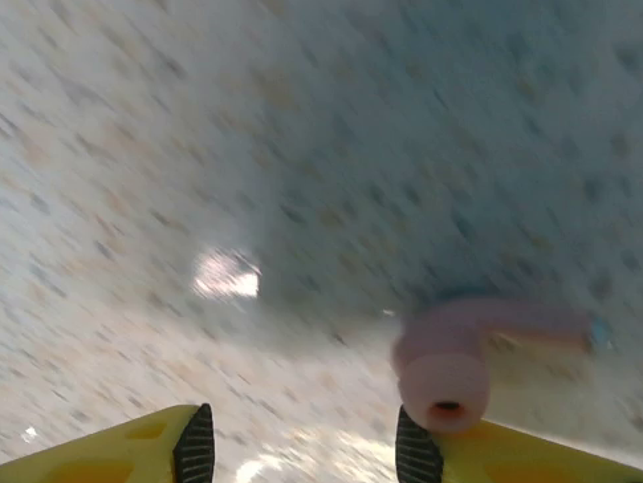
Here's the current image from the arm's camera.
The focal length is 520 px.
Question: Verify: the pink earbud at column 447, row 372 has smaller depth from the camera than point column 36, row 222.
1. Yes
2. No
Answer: 1

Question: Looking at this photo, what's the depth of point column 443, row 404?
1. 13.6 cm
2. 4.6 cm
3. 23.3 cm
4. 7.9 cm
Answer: 4

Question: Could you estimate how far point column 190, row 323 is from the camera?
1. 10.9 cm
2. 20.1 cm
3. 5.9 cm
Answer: 1

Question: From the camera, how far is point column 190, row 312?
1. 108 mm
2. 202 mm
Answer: 1

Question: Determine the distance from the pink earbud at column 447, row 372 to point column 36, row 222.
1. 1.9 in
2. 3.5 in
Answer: 2

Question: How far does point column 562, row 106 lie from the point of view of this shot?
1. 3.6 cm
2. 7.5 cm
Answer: 2

